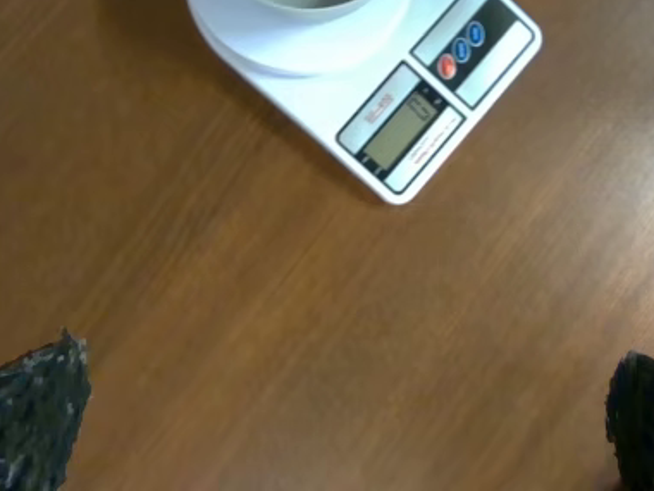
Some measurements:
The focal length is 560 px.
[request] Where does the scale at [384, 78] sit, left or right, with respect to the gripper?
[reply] Going by the photo, right.
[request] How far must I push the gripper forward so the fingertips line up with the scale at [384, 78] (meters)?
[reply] About 0.275 m.
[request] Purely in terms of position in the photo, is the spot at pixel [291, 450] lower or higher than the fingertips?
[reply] In the photo, the spot at pixel [291, 450] appears lower than the fingertips.
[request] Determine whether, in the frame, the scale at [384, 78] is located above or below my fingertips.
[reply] In the frame, the scale at [384, 78] is above the fingertips.
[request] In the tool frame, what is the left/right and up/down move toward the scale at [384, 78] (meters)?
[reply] It's 0.018 m to the right and 0.025 m down.
